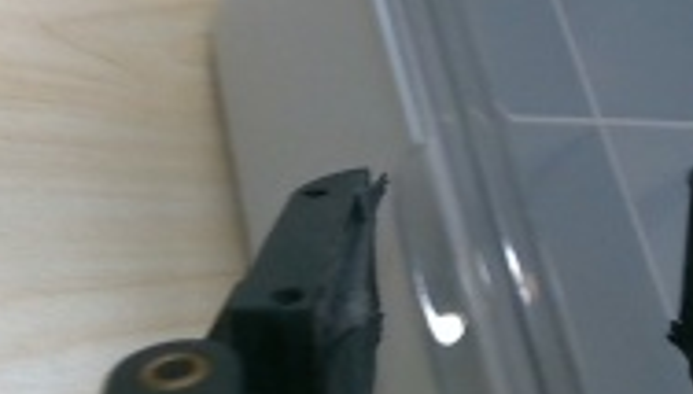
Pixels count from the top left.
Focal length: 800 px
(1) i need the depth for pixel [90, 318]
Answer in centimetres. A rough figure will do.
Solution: 16 centimetres.
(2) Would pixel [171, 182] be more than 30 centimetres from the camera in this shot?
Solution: No.
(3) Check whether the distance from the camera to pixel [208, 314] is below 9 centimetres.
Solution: No.
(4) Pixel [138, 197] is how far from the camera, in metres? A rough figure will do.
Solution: 0.17 metres.
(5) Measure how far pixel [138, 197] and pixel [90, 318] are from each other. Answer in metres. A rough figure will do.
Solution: 0.03 metres.
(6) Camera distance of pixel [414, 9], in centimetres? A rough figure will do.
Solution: 11 centimetres.
